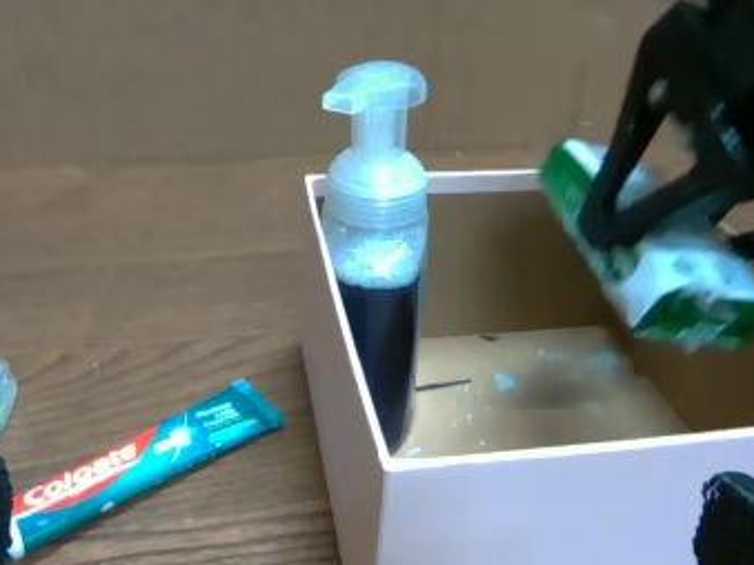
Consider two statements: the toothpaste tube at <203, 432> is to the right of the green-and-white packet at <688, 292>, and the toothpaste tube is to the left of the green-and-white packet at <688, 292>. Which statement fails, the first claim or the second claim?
the first claim

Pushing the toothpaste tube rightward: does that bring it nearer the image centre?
yes

